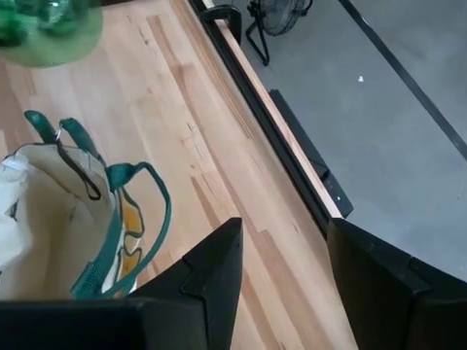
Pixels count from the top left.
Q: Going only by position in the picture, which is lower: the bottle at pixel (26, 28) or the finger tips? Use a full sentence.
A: In the picture, the finger tips appear lower than the bottle at pixel (26, 28).
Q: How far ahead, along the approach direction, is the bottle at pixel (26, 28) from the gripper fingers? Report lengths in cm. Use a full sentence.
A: Moving straight along its axis, the tool tip reaches the level of the bottle at pixel (26, 28) after 13.3 centimetres.
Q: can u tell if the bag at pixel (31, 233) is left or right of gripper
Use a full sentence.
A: Measured against the claw, the bag at pixel (31, 233) lies left.
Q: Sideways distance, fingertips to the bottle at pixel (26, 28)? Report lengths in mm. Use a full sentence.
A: The lateral move that lines the hand up with the bottle at pixel (26, 28) is 167 millimetres to the left.
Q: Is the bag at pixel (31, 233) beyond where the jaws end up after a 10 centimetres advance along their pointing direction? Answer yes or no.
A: Yes.
